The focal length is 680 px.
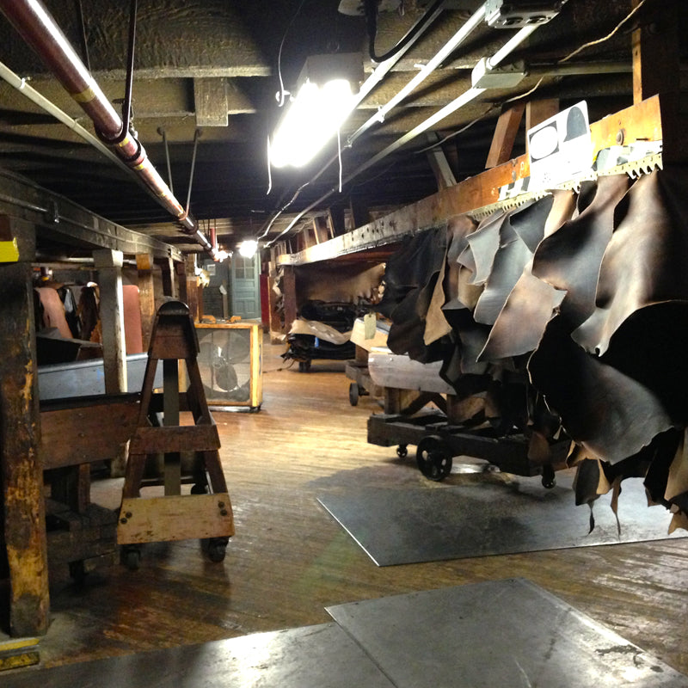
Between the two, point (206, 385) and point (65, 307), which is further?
point (65, 307)

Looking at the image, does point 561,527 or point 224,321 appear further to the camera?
point 224,321

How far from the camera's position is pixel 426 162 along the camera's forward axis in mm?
5930

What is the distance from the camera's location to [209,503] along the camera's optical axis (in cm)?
395

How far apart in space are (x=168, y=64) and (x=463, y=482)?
3958 mm

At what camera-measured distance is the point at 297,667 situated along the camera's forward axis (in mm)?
2896

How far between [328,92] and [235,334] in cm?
595

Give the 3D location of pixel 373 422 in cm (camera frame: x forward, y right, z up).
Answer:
(632, 28, -73)

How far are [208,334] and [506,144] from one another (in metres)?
5.60

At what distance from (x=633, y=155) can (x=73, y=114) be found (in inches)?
118

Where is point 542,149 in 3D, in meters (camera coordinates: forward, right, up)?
(3.42, 1.00, 0.98)

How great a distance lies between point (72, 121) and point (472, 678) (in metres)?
3.36

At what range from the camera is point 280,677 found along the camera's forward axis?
2830 millimetres

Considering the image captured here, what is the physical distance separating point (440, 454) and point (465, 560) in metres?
1.67

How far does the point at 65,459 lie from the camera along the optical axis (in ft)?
12.3

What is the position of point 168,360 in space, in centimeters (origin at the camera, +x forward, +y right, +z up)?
(433, -113, -11)

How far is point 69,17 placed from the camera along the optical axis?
9.55ft

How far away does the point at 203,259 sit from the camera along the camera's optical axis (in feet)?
80.6

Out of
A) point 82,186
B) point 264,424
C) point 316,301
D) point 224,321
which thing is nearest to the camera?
point 82,186

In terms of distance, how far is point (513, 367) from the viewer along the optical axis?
3371 millimetres

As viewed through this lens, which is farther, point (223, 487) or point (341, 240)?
point (341, 240)

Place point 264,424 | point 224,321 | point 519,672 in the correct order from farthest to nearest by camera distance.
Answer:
point 224,321, point 264,424, point 519,672

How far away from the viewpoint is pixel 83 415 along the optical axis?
12.6 ft
